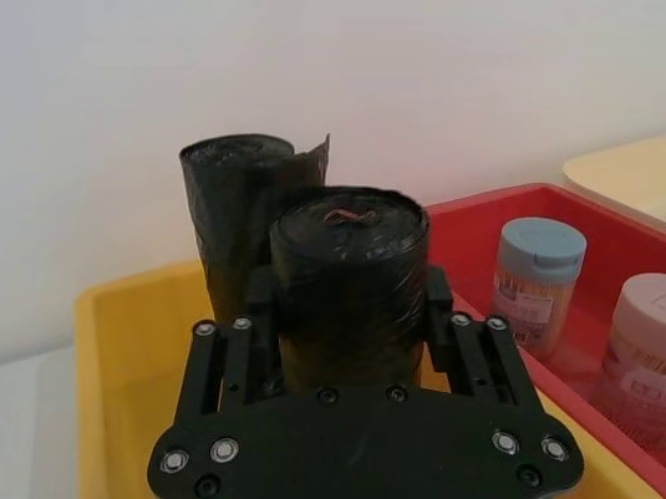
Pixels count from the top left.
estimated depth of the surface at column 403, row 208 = 15cm
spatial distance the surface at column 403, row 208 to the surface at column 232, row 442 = 9cm
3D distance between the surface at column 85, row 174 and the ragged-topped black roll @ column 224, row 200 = 17cm
